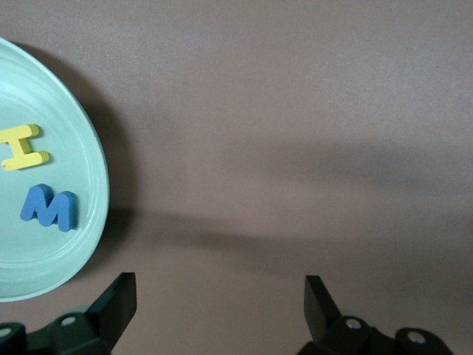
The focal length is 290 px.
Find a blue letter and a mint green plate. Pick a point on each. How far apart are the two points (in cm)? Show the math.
Blue letter: at (52, 208), depth ≈ 21.9 cm
Mint green plate: at (41, 257), depth ≈ 23.4 cm
Offset across the image ≈ 4.5 cm
Depth offset = 23.4 − 21.9 = 1.5 cm
Distance = √(offset across the image² + depth offset²) = √(4.5² + 1.5²) = 4.7 cm
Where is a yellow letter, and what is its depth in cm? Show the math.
Pixel: (15, 136)
Edges: (17, 127), (26, 166)
Size in pixels = √((26 − 17)² + (166 − 127)²) = 40 px
Actual size ≈ 2.9 cm
Depth = focal length × actual size / size in pixels = 290 × 2.9 / 40 = 21.0 cm
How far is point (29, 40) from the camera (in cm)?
20.1
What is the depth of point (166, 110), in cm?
21.2
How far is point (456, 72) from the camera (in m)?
0.20
